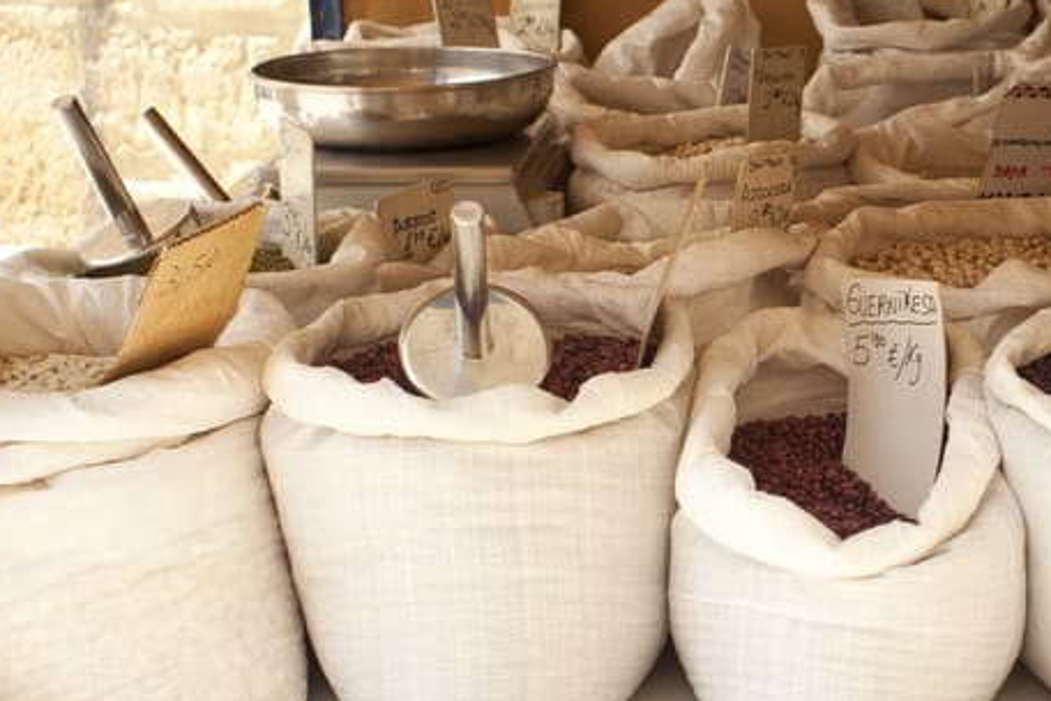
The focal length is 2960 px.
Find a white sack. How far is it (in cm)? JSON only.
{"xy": [478, 540], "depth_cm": 236.7}
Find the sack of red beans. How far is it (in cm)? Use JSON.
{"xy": [821, 591], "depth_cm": 233.6}
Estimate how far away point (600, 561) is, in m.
2.413
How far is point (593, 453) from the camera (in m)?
2.397
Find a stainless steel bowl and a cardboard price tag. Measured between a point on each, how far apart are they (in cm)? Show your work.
Stainless steel bowl: at (406, 95), depth ≈ 328.3 cm
Cardboard price tag: at (895, 386), depth ≈ 256.6 cm
Difference across the image ≈ 60.3 cm
Depth difference = 328.3 - 256.6 = 71.7 cm
Straight-line distance = √(difference across the image² + depth difference²) = √(60.3² + 71.7²) = 93.7 cm
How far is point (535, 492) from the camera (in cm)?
237.2
